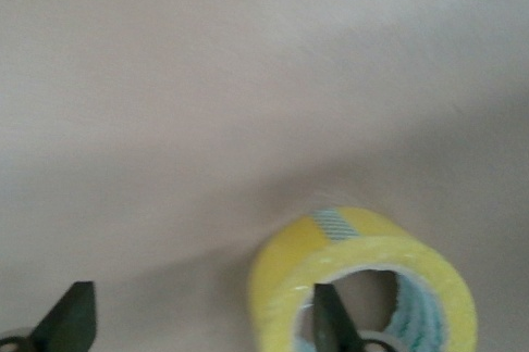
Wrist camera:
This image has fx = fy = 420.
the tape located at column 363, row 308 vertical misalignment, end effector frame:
3.6 cm down
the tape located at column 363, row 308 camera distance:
24.8 cm
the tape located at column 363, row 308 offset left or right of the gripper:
8.9 cm to the right
